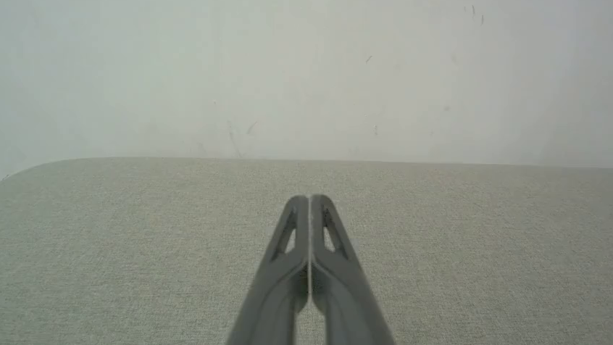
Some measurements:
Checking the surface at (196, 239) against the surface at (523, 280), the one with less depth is the surface at (523, 280).
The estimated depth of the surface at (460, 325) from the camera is 244 mm.
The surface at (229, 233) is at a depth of 335 mm.
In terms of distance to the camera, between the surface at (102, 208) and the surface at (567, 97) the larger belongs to the surface at (567, 97).
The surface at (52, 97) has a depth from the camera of 636 mm.
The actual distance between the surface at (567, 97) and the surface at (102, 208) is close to 757 mm.
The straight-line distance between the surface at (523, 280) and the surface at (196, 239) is 284 mm.
